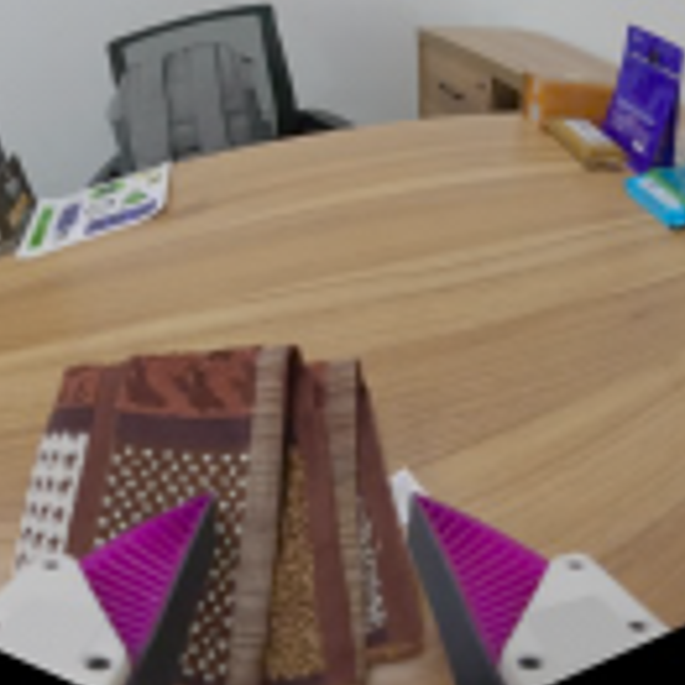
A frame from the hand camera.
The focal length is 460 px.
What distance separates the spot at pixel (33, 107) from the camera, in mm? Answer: 1204 millimetres.
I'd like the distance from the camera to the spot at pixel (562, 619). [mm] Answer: 76 millimetres.
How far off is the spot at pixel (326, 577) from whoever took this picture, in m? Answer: 0.181 metres.
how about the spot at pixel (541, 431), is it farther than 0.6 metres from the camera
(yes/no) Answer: No.
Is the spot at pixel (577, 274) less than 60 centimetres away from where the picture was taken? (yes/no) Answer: Yes.
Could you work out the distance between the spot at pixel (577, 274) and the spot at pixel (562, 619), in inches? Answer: 13.1 inches.
